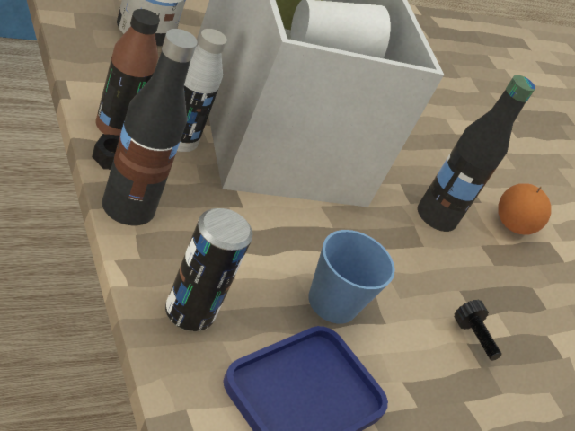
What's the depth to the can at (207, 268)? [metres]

About 0.794 metres

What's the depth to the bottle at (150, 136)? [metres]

About 0.850 metres

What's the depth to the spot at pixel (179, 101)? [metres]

About 0.842 metres

